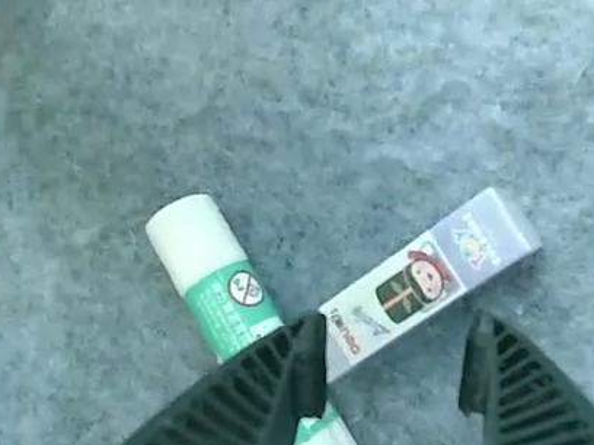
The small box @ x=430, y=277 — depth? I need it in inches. Around 5.6 inches
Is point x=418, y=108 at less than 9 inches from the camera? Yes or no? Yes
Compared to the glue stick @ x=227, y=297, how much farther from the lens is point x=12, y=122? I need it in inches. Around 2.5 inches
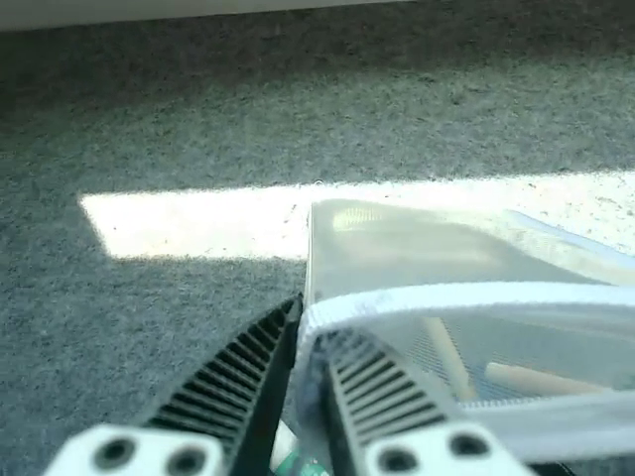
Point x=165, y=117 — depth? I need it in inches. Around 15.0 inches
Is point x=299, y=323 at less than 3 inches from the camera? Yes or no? No
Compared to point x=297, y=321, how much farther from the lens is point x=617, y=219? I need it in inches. Around 6.9 inches
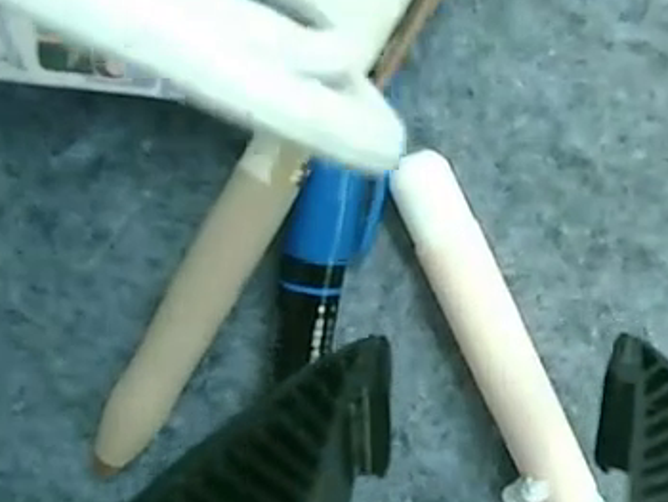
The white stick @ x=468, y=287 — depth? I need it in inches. Around 5.8 inches
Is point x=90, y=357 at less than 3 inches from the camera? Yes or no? No
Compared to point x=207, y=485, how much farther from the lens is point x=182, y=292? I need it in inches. Around 2.0 inches
